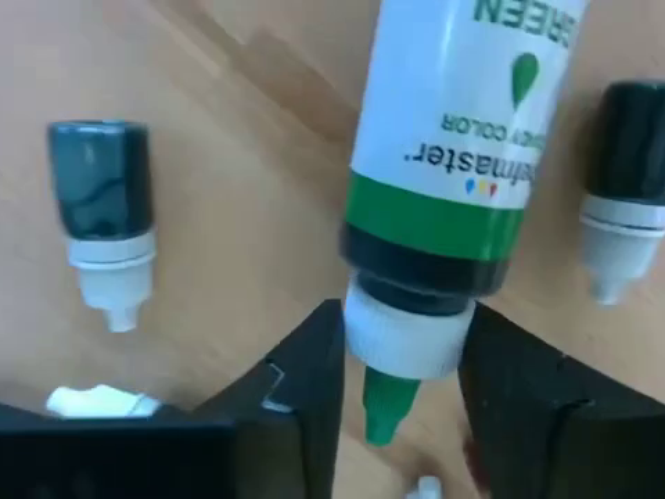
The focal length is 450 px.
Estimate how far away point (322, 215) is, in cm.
11.1
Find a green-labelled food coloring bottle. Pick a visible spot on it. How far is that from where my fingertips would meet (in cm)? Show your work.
Where the fingertips would meet: pixel (411, 326), depth ≈ 10.9 cm
Green-labelled food coloring bottle: pixel (466, 139), depth ≈ 7.5 cm
Forward = object depth - fingertip depth = 7.5 - 10.9 = -3.4 cm
Right of the fingertips ≈ 0.6 cm
Down from the fingertips ≈ -3.7 cm
Total distance = √(forward² + right² + down²) = √((-3.4)² + 0.6² + (-3.7)²) = 5.1 cm
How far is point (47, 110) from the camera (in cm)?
10.4
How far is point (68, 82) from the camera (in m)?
0.102
